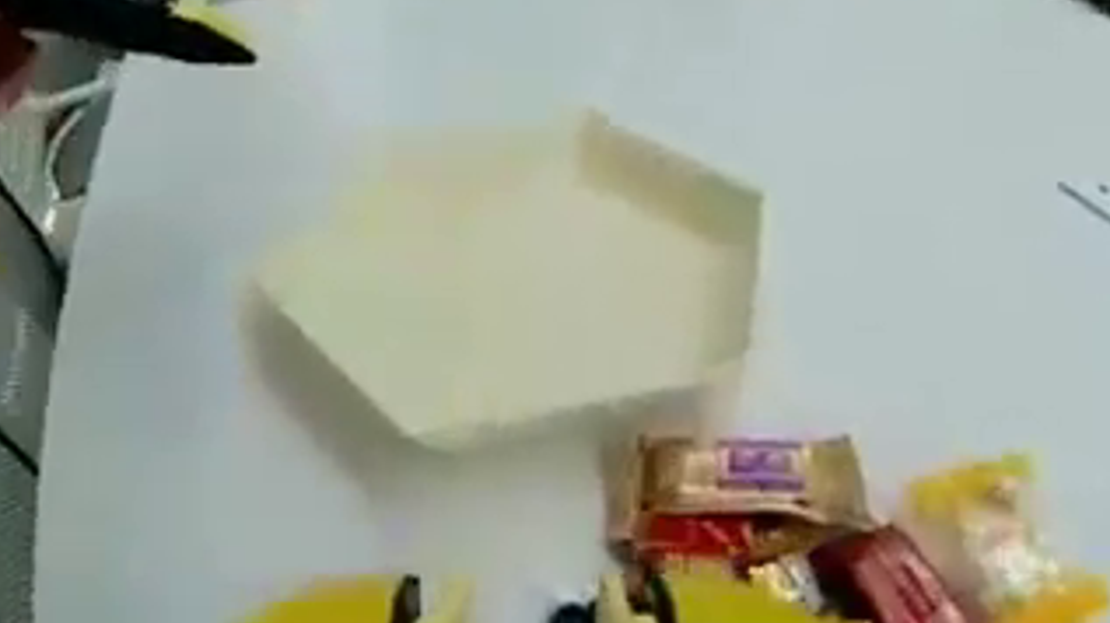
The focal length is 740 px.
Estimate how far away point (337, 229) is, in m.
0.33
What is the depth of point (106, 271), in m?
0.35
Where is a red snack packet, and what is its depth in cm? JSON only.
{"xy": [877, 568], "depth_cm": 18.9}
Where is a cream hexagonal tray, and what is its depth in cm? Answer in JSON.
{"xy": [519, 274], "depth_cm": 32.5}
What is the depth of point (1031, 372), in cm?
26.6
